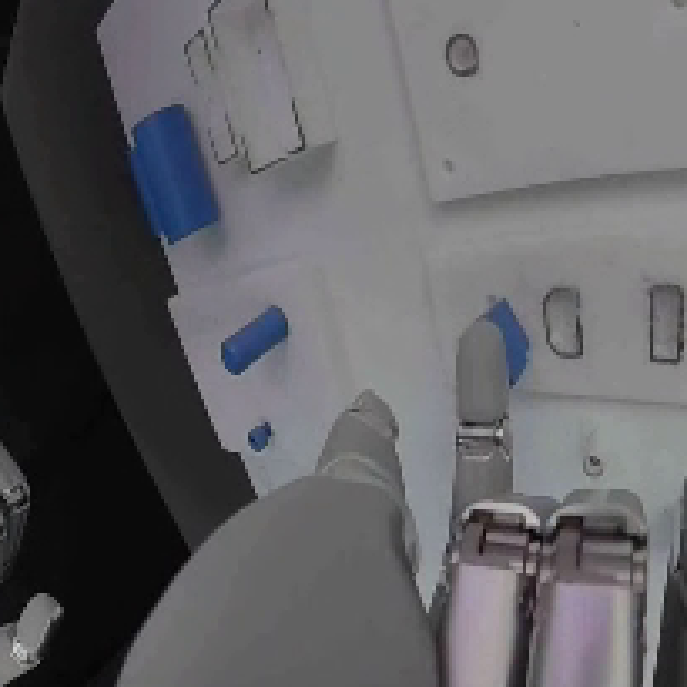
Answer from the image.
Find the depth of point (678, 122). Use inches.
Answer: 4.2 in
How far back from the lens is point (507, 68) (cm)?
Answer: 13.6 cm
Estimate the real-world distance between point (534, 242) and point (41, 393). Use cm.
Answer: 86.7 cm
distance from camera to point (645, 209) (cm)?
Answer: 12.8 cm
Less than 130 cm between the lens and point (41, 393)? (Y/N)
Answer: Y
